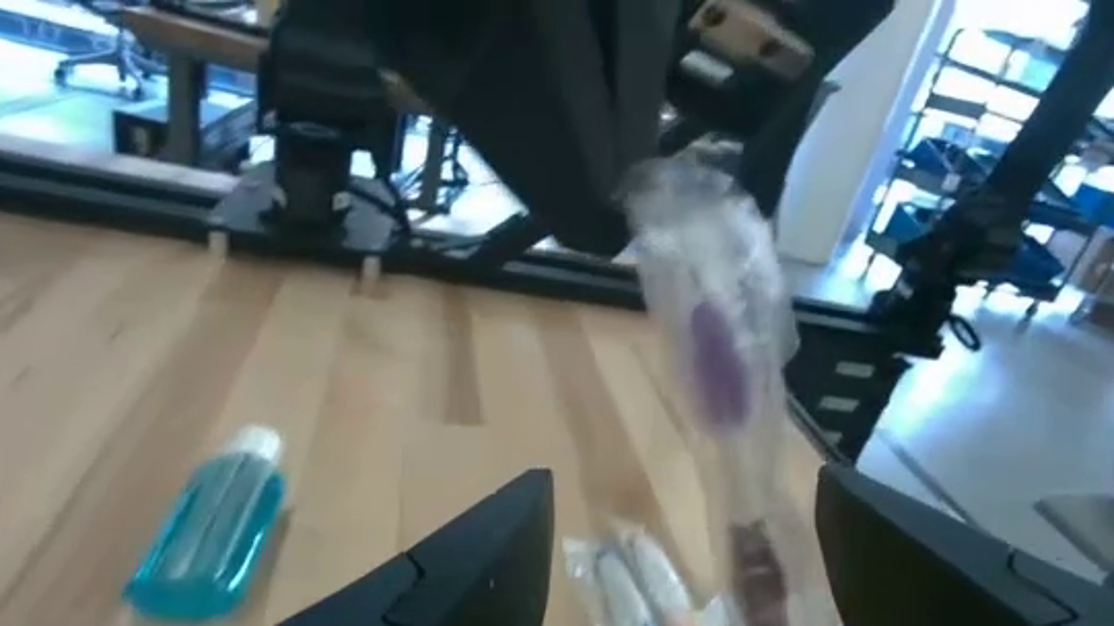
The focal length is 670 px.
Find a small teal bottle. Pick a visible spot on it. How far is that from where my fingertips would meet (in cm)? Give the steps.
Where the fingertips would meet: pixel (694, 493), depth ~ 11.0 cm
Small teal bottle: pixel (186, 587), depth ~ 22.1 cm
Ahead = object depth - fingertip depth = 22.1 - 11.0 = 11.1 cm
Right of the fingertips ~ -16.0 cm
Down from the fingertips ~ 5.2 cm
Distance = sqrt(ahead**2 + right**2 + down**2) = sqrt(11.1**2 + (-16.0)**2 + 5.2**2) = 20.2 cm
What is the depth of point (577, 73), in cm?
9.7
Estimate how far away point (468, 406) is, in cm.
39.5
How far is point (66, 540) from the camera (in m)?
0.240
